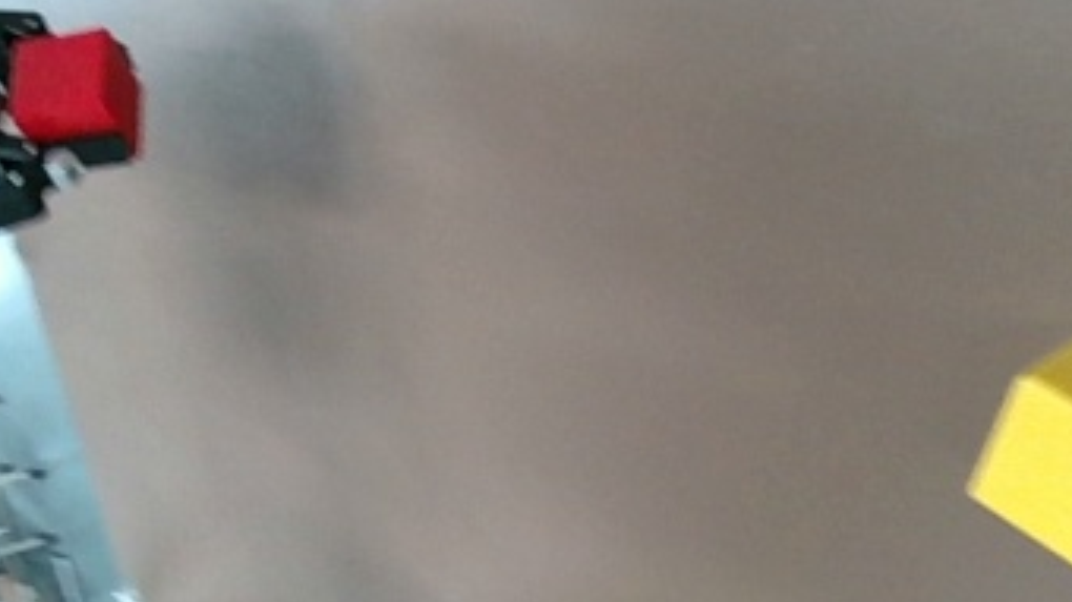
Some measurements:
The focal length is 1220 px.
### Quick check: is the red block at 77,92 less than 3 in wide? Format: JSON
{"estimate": true}

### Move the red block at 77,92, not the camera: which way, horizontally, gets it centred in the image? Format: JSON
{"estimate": "right"}

